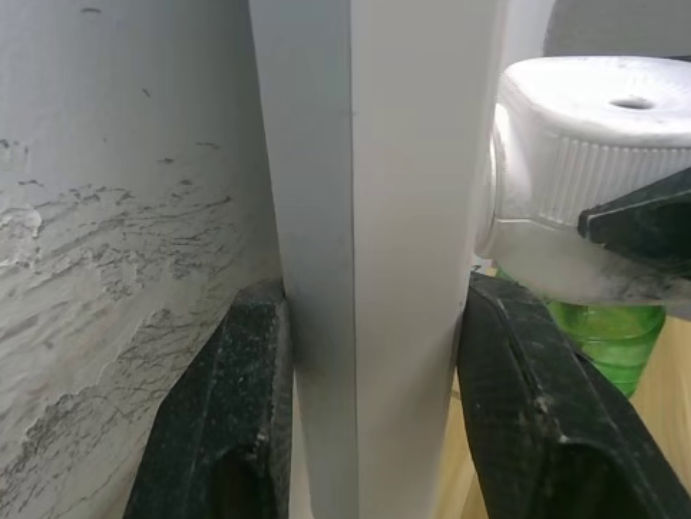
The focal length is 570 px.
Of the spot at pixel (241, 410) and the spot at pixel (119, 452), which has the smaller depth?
the spot at pixel (241, 410)
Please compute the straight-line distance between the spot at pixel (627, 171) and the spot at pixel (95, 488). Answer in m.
0.115 m
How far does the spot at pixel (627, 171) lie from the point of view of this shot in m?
0.106 m
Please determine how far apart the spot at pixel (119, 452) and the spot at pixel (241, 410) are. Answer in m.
0.057 m
